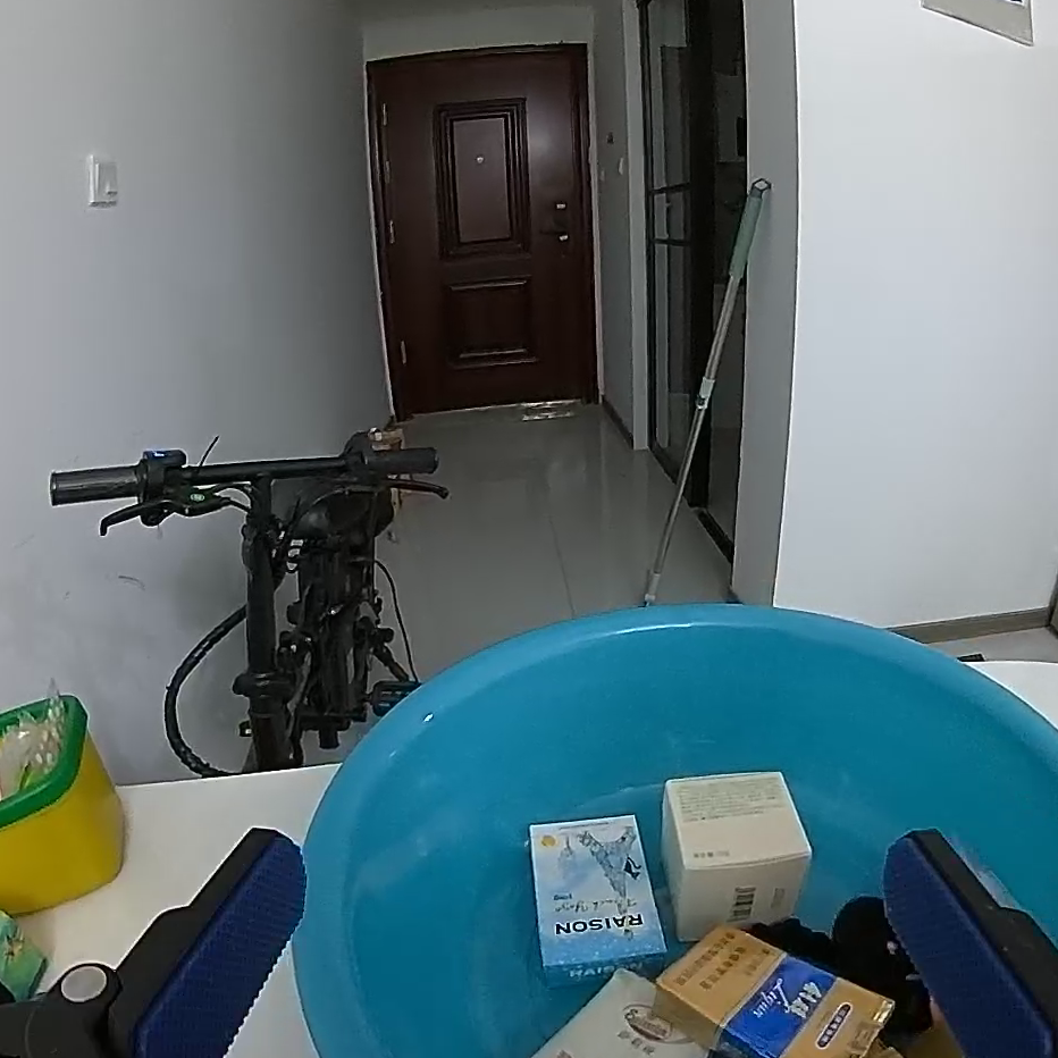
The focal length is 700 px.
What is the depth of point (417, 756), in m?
0.31
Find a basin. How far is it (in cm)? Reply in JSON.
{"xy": [483, 727], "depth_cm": 34.6}
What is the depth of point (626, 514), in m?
2.66
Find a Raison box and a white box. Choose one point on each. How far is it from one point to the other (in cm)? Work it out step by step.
Raison box: at (597, 905), depth ≈ 30.9 cm
White box: at (735, 865), depth ≈ 28.5 cm
Gap across the image ≈ 6.5 cm
Depth gap = 30.9 - 28.5 = 2.4 cm
Straight-line distance = √(gap across the image² + depth gap²) = √(6.5² + 2.4²) = 6.9 cm
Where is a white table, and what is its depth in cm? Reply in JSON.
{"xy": [200, 807], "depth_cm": 39.5}
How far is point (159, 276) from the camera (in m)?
1.03
